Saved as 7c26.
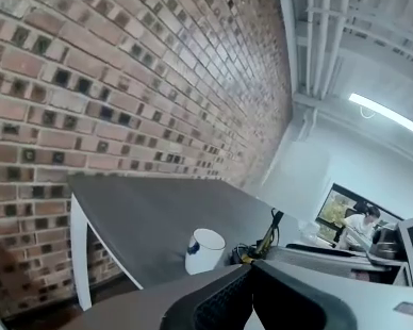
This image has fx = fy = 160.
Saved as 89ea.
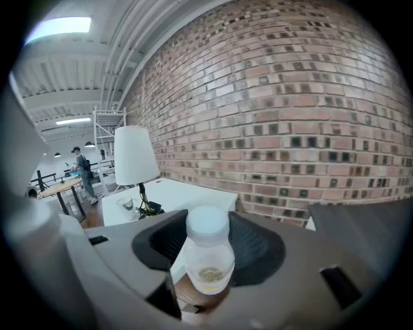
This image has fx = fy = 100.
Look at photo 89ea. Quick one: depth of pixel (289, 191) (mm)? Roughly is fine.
377 mm
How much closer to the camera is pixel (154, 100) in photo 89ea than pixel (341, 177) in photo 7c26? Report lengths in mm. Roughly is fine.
1555 mm
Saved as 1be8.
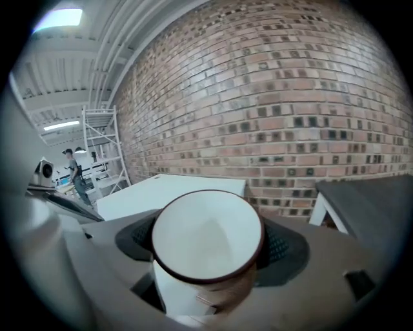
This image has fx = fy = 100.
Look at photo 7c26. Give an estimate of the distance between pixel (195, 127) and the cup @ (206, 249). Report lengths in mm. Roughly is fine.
777 mm
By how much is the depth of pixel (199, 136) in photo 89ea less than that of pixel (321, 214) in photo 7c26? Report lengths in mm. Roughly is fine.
1988 mm
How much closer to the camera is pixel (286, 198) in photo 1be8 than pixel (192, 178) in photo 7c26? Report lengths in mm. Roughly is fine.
713 mm
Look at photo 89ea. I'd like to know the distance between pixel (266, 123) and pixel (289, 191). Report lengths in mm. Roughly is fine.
342 mm
